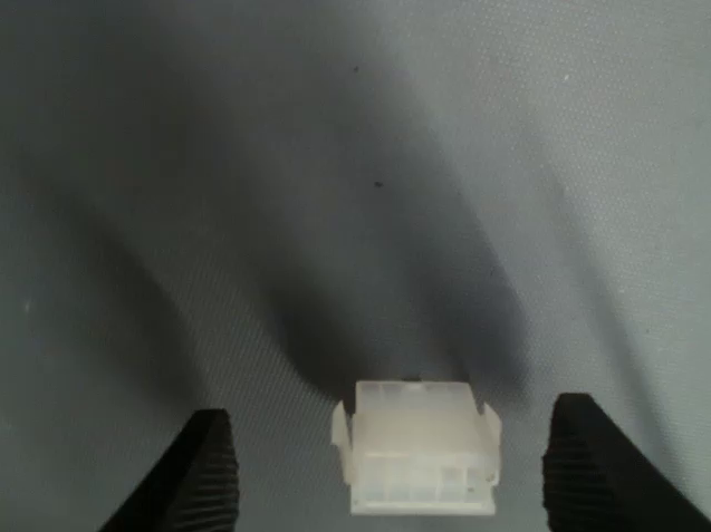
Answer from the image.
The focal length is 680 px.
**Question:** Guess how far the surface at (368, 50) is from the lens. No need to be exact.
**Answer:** It's roughly 11 cm from the lens.

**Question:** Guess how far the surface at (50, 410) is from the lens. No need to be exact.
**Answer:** It's roughly 14 cm from the lens.

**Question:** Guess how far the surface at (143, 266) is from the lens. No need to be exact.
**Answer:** It's roughly 13 cm from the lens.

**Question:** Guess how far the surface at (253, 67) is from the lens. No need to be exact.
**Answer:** It's roughly 11 cm from the lens.

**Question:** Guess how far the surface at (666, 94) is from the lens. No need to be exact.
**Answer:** It's roughly 11 cm from the lens.

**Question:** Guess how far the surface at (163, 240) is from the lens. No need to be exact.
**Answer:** It's roughly 12 cm from the lens.

